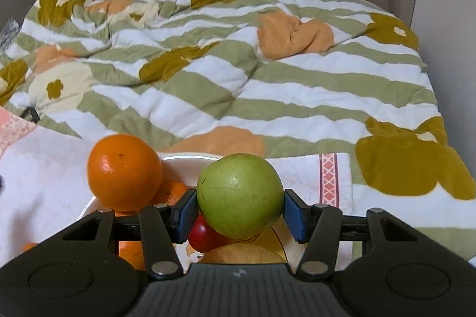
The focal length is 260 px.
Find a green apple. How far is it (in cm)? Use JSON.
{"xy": [240, 195], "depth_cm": 11.7}
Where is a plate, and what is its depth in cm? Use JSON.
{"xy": [180, 162], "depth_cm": 20.9}
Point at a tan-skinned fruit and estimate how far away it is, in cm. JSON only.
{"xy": [242, 255], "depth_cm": 12.4}
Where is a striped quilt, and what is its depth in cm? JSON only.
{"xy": [235, 67], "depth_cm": 58.1}
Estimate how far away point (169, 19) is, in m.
0.841
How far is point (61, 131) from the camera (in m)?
0.532
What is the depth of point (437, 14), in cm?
63.6
